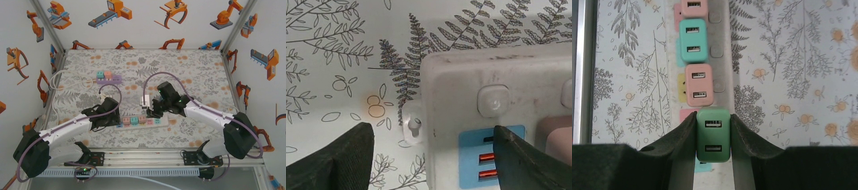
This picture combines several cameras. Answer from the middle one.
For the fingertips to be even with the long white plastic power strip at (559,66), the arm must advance 20mm.
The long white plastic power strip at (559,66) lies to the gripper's right.
